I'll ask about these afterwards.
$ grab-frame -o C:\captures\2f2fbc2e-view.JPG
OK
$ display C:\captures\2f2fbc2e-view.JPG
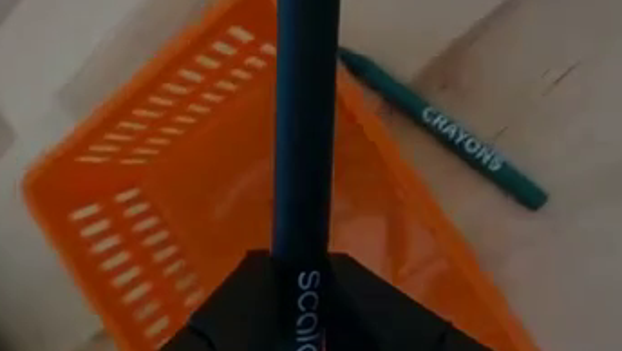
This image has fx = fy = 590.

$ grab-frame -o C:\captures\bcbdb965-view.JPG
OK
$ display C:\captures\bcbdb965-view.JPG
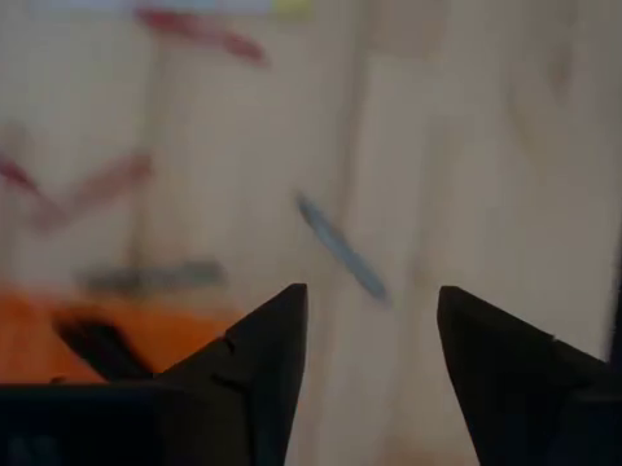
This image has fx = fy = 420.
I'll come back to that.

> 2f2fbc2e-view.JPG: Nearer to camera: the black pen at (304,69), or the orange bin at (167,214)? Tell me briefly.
The black pen is nearer.
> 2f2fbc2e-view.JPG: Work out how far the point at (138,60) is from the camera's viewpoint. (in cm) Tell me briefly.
23.7 cm or so.
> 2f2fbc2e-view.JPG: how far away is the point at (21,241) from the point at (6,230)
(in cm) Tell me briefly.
Approximately 0.9 cm.
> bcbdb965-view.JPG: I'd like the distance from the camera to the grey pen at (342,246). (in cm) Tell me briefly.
That's 28.0 cm.
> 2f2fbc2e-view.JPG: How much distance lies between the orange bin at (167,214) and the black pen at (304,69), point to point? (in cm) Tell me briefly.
Around 16.6 cm, point to point.
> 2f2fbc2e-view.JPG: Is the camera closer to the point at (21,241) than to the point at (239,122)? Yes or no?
no
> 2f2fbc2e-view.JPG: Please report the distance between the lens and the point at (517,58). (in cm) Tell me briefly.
Estimated at 20.5 cm.
